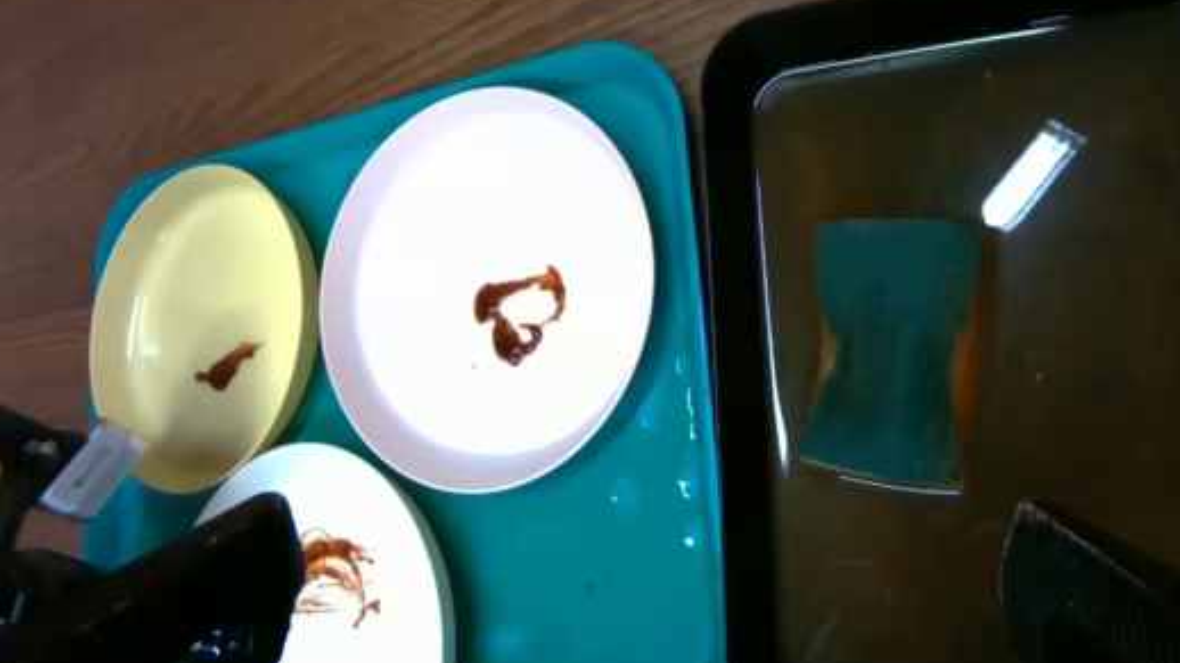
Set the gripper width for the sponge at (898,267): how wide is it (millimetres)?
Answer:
It measures about 51mm.
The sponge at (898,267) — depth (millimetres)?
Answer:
Roughly 253mm from the viewpoint.
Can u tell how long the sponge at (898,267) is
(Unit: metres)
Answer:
I'd say 0.090m.
